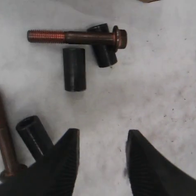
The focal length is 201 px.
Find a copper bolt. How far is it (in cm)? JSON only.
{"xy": [77, 37], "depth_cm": 15.5}
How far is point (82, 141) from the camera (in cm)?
19.0
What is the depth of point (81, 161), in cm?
19.3
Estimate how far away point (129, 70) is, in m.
0.201
